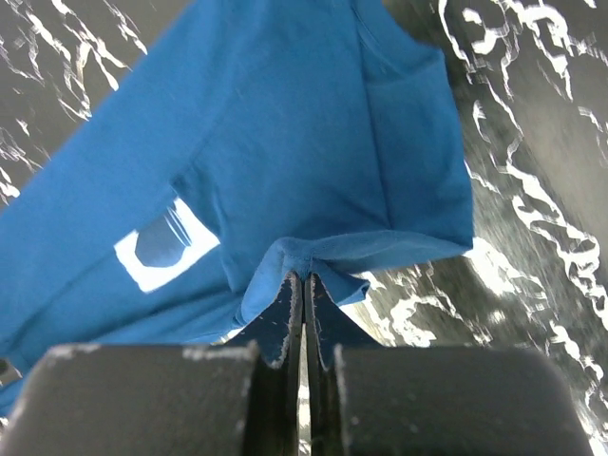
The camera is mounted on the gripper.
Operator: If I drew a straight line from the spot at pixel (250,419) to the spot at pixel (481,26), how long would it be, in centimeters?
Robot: 30.5 centimeters
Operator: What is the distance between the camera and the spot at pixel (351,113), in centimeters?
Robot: 29.6 centimeters
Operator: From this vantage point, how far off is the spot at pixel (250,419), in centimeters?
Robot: 3.7 centimeters
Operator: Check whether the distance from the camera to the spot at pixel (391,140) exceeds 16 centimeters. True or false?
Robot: True
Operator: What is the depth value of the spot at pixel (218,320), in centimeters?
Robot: 38.3 centimeters
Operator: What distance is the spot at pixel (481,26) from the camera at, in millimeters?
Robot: 260 millimeters
